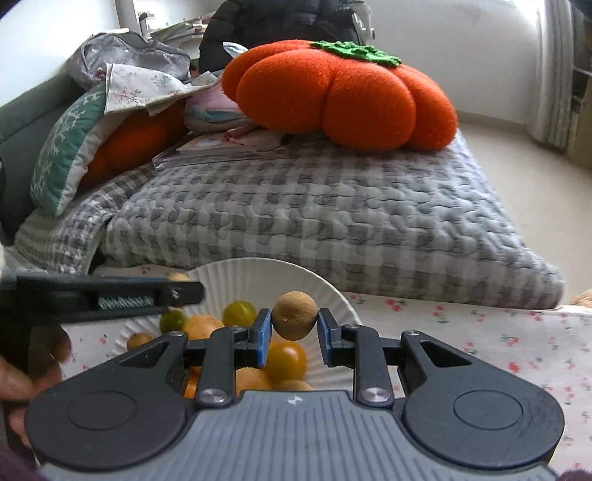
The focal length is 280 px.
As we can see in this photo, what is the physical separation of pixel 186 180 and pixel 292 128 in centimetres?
15.9

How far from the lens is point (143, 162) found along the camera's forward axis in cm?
48.8

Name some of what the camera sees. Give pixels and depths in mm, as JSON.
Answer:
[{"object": "green fruit", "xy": [241, 313], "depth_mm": 207}, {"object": "white paper plate", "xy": [258, 273], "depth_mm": 243}]

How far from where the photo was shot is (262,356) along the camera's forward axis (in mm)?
92

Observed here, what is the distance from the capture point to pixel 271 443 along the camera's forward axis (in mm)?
43

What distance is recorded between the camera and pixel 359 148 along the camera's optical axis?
0.31 metres

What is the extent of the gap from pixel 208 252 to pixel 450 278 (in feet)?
0.81

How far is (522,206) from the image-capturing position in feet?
2.81

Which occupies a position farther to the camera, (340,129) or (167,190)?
(167,190)

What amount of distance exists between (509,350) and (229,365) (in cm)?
23.7

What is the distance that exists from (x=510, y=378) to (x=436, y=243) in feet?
0.62

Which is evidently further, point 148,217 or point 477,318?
point 148,217

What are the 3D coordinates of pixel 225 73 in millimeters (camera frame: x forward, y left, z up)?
(354, 106, 275)

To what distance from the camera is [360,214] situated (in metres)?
0.25

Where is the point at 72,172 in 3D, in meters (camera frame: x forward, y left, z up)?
(0.363, 0.401, 0.142)

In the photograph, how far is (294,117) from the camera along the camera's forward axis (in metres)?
0.29

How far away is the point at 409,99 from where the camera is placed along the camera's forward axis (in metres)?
0.27

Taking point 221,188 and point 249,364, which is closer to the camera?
point 249,364
